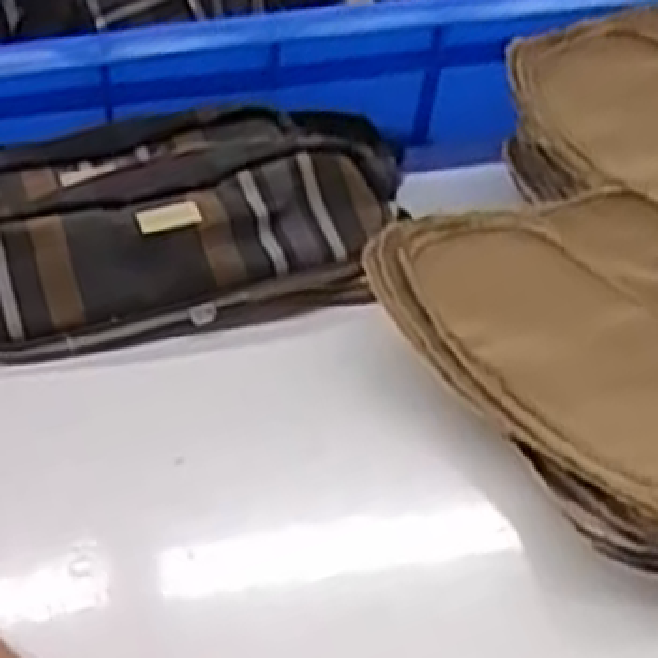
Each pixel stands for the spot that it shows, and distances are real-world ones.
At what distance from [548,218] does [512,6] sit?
0.426 ft

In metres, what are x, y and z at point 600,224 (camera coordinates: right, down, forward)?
(0.106, -0.041, 0.517)

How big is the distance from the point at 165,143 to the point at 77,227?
0.061m

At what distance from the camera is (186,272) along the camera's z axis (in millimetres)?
511

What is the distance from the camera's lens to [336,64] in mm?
610

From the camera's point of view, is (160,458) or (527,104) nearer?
(160,458)

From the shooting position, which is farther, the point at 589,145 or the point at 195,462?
the point at 589,145

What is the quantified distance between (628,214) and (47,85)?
0.865 ft

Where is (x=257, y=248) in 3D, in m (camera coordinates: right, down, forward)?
(-0.030, -0.033, 0.527)

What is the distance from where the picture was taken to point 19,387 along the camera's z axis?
0.490m

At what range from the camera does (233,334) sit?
51.9 centimetres

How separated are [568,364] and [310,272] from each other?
11.6 centimetres

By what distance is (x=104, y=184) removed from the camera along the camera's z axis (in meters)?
0.540

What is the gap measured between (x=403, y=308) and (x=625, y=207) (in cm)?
10.2

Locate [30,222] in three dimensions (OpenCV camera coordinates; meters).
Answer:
(-0.122, -0.044, 0.517)

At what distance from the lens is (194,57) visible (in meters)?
0.586

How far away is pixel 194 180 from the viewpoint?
0.541m

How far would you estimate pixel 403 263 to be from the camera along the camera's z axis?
49.3 centimetres

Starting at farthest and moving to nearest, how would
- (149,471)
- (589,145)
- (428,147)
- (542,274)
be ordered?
(428,147)
(589,145)
(542,274)
(149,471)

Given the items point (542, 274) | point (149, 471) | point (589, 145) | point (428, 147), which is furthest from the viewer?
point (428, 147)

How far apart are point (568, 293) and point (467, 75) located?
169 millimetres

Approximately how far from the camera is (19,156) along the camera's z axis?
0.558 m

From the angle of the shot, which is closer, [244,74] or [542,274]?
[542,274]
